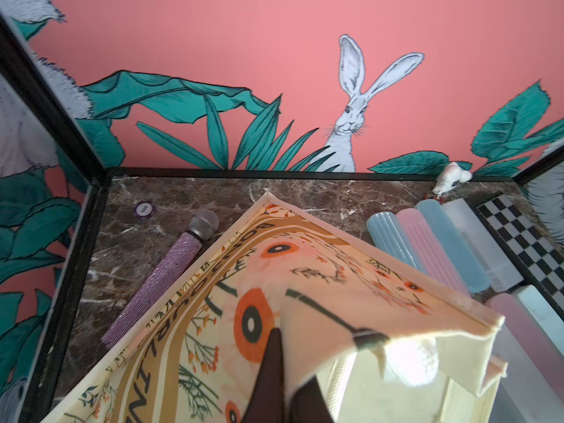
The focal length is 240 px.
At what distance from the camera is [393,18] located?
1.149 ft

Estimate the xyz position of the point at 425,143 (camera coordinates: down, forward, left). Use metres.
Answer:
(-0.163, 0.592, -0.365)

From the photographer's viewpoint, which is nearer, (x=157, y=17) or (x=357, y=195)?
(x=157, y=17)

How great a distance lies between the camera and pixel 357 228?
1.777ft

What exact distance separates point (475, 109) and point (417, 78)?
19.4cm

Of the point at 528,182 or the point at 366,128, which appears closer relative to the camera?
the point at 366,128

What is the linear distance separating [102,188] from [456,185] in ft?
2.909

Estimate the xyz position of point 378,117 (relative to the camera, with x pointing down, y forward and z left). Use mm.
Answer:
(-191, 505, -208)

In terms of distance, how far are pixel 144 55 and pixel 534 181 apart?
108.3cm

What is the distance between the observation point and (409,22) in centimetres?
35.6

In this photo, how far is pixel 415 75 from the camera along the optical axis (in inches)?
17.06

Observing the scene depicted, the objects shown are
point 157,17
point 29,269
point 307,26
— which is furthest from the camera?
point 29,269

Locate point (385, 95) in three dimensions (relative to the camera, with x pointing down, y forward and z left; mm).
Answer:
(-216, 462, -207)

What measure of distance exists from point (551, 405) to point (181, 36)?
0.848 meters

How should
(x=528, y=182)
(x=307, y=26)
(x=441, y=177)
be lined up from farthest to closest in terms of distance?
1. (x=528, y=182)
2. (x=441, y=177)
3. (x=307, y=26)

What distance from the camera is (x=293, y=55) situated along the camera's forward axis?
1.237 ft

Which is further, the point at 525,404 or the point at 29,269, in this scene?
the point at 525,404

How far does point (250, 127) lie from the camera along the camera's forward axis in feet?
1.586

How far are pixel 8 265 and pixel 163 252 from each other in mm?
192

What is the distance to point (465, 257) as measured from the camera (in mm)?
535

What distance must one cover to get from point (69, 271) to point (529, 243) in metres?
1.009

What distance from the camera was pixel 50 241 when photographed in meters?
0.413

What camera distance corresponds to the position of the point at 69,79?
14.36 inches
